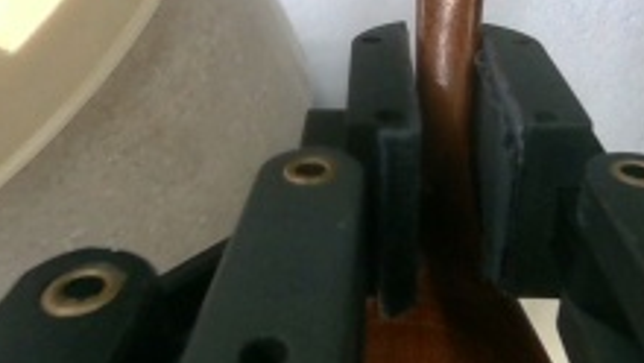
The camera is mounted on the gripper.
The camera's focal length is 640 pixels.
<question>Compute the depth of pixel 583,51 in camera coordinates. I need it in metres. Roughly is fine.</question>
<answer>About 0.24 metres.</answer>
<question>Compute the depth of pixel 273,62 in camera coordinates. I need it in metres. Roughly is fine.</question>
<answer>About 0.21 metres.</answer>
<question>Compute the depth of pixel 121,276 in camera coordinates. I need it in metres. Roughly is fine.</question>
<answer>About 0.07 metres.</answer>
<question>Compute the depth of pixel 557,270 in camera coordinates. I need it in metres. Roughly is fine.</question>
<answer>About 0.09 metres.</answer>
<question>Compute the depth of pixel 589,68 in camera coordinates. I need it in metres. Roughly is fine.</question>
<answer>About 0.23 metres.</answer>
